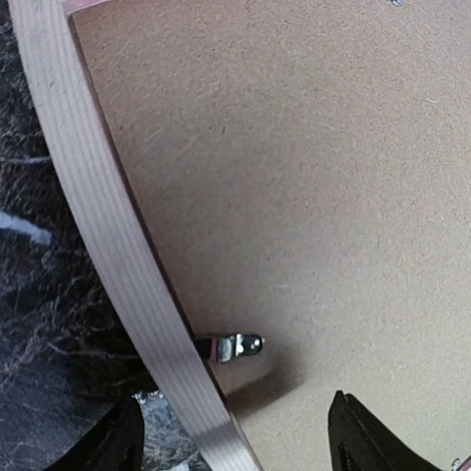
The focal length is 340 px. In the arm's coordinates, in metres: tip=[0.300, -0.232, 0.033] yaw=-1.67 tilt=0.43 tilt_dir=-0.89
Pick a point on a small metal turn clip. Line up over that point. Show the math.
Small metal turn clip: pixel (221, 348)
Spot straight below the gripper: (234, 411)
Offset right in the picture ≈ -0.002 m
Offset up in the picture ≈ 0.020 m
Picture right, in the arm's axes = (cos(yaw), sin(yaw)) = (cos(-1.67), sin(-1.67)) = (-0.099, -0.995)
Picture up, in the arm's axes = (-sin(yaw), cos(yaw)) = (0.995, -0.099)
Move = offset right × picture right + offset up × picture up = -0.002 × (-0.099, -0.995) + 0.020 × (0.995, -0.099) = (0.020, 0.000) m
Target = tip + move = (0.300, -0.232) + (0.020, 0.000) = (0.320, -0.232) m
Distance to move = √(0.020² + 0.000²) = 0.02000 m
Lined up before the move (within 0.02 m)? 0.02000 ≥ 0.02, so no
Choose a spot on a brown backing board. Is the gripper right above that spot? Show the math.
Brown backing board: pixel (337, 164)
Spot straight below the gripper: (234, 411)
Offset right in the picture ≈ 0.038 m
Offset up in the picture ≈ 0.075 m
Picture right, in the arm's axes = (cos(yaw), sin(yaw)) = (cos(-1.67), sin(-1.67)) = (-0.099, -0.995)
Picture up, in the arm's axes = (-sin(yaw), cos(yaw)) = (0.995, -0.099)
Move = offset right × picture right + offset up × picture up = 0.038 × (-0.099, -0.995) + 0.075 × (0.995, -0.099) = (0.071, -0.045) m
Target = tip + move = (0.300, -0.232) + (0.071, -0.045) = (0.371, -0.277) m
Distance to move = √(0.071² + (-0.045)²) = 0.084 m
Lined up (within 0.02 m)? 0.084 ≥ 0.02, so no
